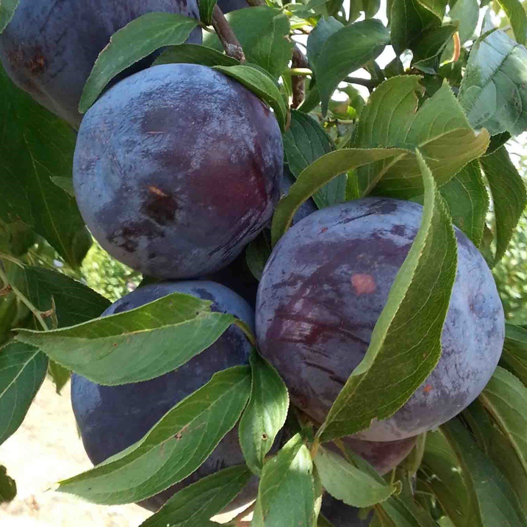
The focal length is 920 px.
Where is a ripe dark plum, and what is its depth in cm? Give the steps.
Position in the image: (349, 307)
Edge pixels: (269, 261), (492, 372)
Size in the image = sqrt((492 - 269)^2 + (372 - 261)^2) = 249 px
Actual size: about 6.1 cm
Depth = focal length * actual size / size in the image = 920 * 6.1 / 249 = 22.5 cm
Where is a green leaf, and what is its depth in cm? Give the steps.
Position in the image: (403, 325)
Edge pixels: (359, 430), (445, 207)
Size in the image = sqrt((445 - 359)^2 + (430 - 207)^2) = 239 px
Actual size: about 5.1 cm
Depth = focal length * actual size / size in the image = 920 * 5.1 / 239 = 19.6 cm
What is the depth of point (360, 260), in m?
0.222
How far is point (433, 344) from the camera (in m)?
0.197
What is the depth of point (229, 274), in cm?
27.5
